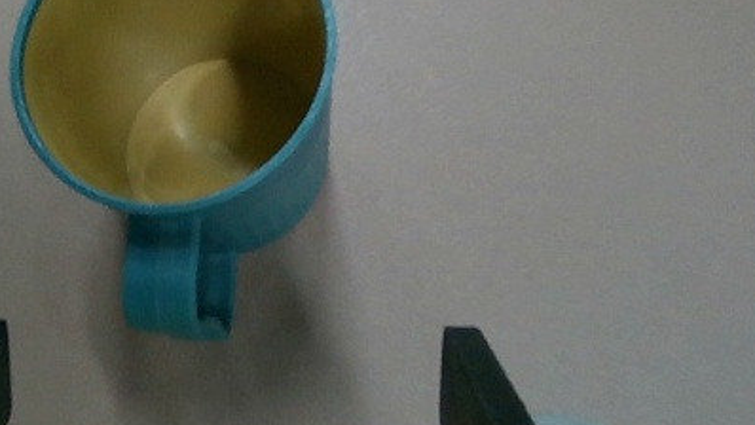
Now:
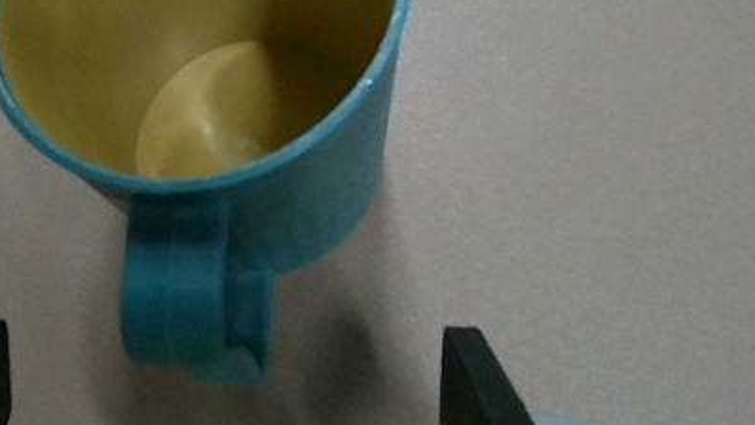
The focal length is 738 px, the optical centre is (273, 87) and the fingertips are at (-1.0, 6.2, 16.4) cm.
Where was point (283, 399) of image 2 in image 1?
[247, 355]
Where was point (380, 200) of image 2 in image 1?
[326, 194]
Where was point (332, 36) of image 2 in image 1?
[287, 62]
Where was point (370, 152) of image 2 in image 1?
[315, 165]
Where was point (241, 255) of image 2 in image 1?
[211, 245]
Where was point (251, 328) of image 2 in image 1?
[220, 296]
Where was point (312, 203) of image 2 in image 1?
[267, 208]
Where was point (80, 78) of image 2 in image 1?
[84, 105]
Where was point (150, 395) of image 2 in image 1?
[141, 350]
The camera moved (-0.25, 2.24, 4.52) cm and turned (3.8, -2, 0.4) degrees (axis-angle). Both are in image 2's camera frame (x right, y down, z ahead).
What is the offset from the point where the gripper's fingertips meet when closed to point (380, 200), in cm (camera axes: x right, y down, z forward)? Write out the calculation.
Match in image 1: (326, 194)
Lens distortion: small
With the camera's turn undone = (326, 194) rotated by (-3.8, 2, -0.4) degrees = (354, 244)
Parallax in y = 244 - 200 = 44 px
Pixels from centre = 244 - 87 = 157 px
Depth = (focal length * move down - pixels from centre * move ahead) / parallax = (738 * 2.24 - 157 * 4.52) / 44 = (1653.12 - 709.64) / 44 = 943.48 / 44 = 21.4 cm
Right of the camera = (x - centre x) * depth / focal length = (380 - 273) * 21.4 / 738 = 3.1 cm
Down from the camera = (y - centre y) * depth / focal length = (200 - 87) * 21.4 / 738 = 3.3 cm
From the fingertips = (right, down, depth) - fingertips = (3.1, 3.3, 21.4) - (-1.0, 6.2, 16.4) = (4.1, -2.9, 5.0) cm
If I closed now, would that point be between the fingertips? no
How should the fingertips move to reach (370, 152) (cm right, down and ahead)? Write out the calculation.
Match in image 1: (315, 165)
Lens distortion: small
With the camera's turn undone = (315, 165) rotated by (-3.8, 2, -0.4) degrees = (342, 215)
Parallax in y = 215 - 152 = 63 px
Pixels from centre = 215 - 87 = 128 px
Depth = (focal length * move down - pixels from centre * move ahead) / parallax = (738 * 2.24 - 128 * 4.52) / 63 = (1653.12 - 578.56) / 63 = 1074.56 / 63 = 17.1 cm
Right of the camera = (x - centre x) * depth / focal length = (370 - 273) * 17.1 / 738 = 2.2 cm
Down from the camera = (y - centre y) * depth / focal length = (152 - 87) * 17.1 / 738 = 1.5 cm
From the fingertips = (right, down, depth) - fingertips = (2.2, 1.5, 17.1) - (-1.0, 6.2, 16.4) = (3.2, -4.7, 0.7) cm
If I closed now, would that point be between the fingertips? no
